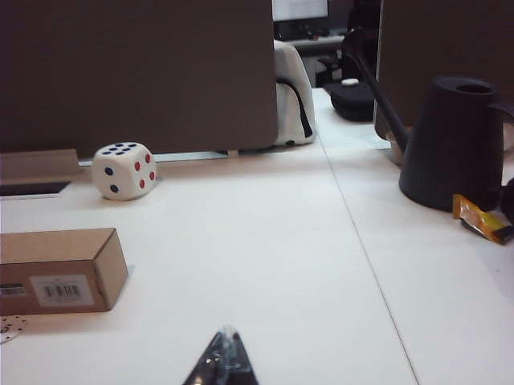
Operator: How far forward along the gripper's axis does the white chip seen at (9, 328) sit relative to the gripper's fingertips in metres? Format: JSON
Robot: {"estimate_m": 0.184}
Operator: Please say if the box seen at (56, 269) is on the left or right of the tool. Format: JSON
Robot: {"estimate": "left"}
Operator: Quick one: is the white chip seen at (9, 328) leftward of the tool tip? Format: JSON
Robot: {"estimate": true}
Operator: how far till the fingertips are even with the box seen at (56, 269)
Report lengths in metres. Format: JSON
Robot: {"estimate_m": 0.213}
